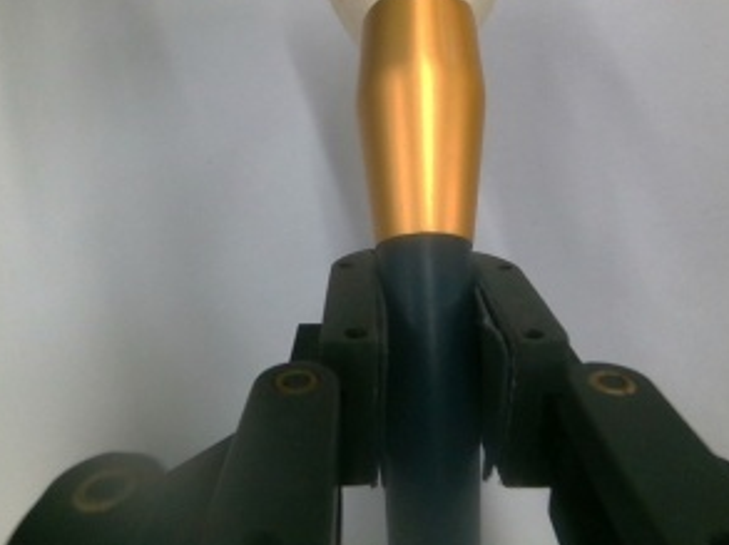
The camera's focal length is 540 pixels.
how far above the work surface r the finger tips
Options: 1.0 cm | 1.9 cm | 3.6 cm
3.6 cm
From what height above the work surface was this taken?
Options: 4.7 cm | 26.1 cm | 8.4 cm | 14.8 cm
14.8 cm
